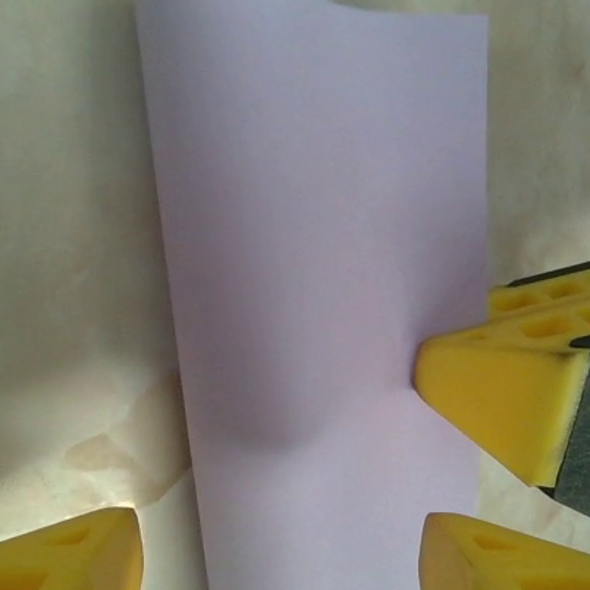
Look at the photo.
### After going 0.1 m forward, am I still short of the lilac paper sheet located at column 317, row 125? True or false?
false

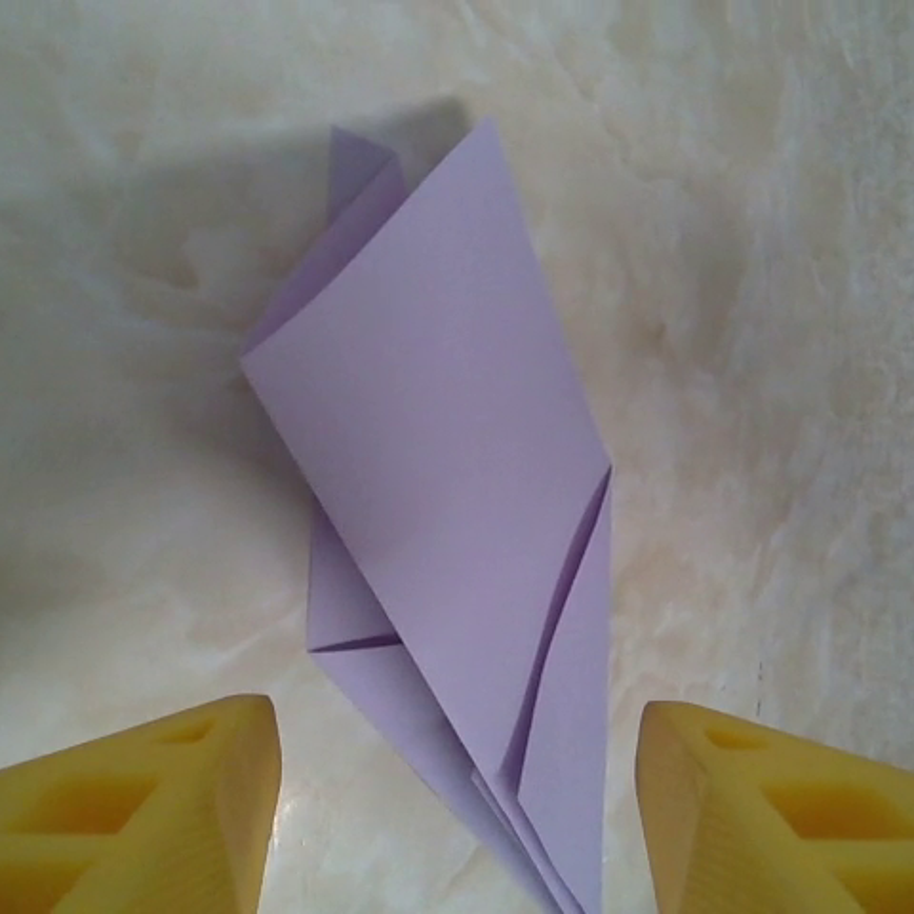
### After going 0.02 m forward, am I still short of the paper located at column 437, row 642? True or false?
true

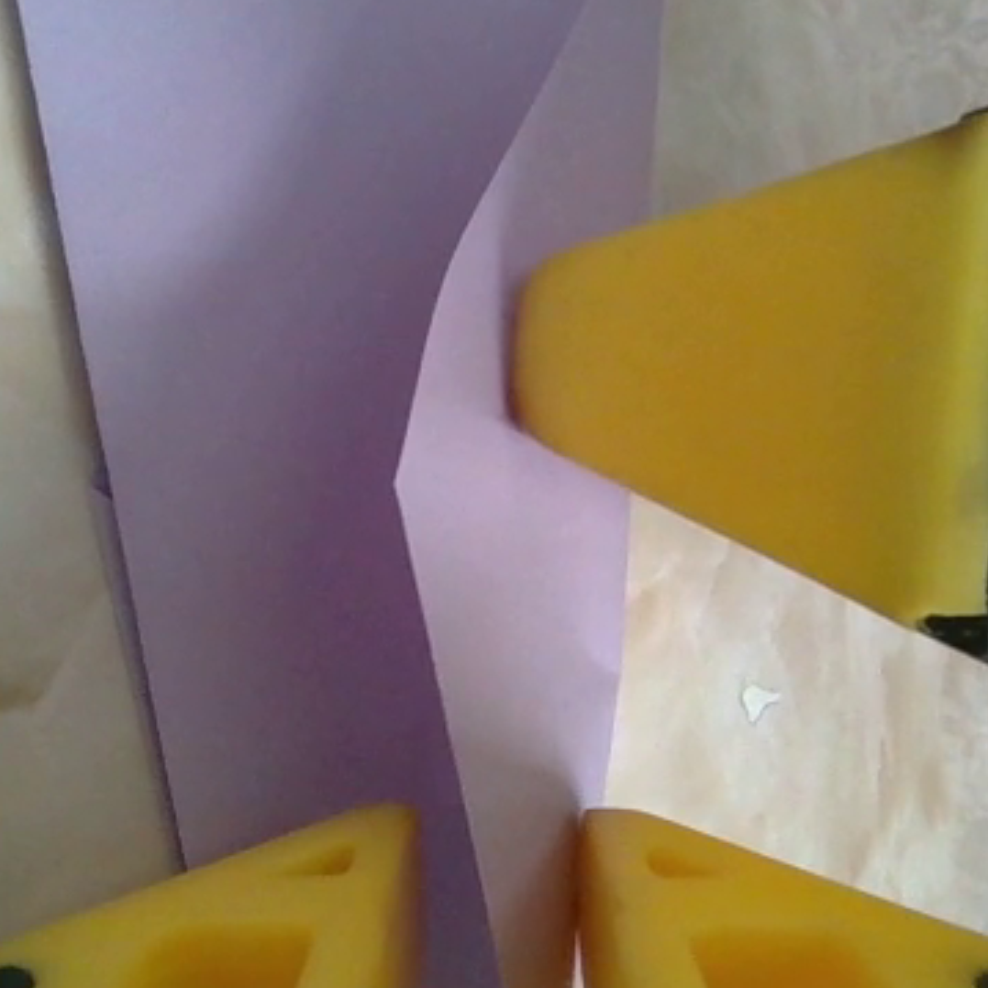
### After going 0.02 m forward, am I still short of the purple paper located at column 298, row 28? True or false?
true

